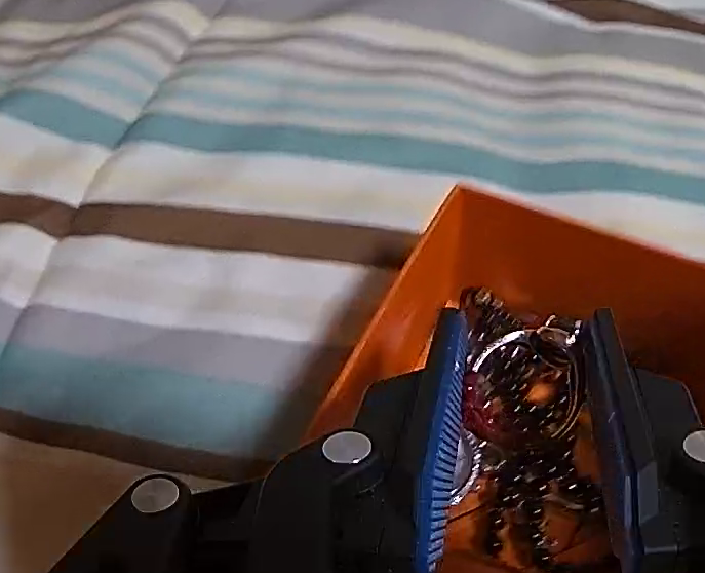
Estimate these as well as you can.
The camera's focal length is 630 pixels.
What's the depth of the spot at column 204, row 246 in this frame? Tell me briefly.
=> Roughly 23.1 cm.
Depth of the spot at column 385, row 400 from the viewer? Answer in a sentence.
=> It's about 10.0 cm away.
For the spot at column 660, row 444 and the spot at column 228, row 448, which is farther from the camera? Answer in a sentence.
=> It's the spot at column 228, row 448.
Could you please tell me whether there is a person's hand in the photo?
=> No, there is no person's hand in view.
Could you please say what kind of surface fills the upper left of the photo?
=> Striped fabric, like a bedspread
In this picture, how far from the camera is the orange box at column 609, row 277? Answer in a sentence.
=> That's 17.6 cm.
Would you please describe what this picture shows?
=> A black gripper with blue on its finger reaches into an orange container holding a tangle of dark beads and shiny rings, with striped fabric around it.
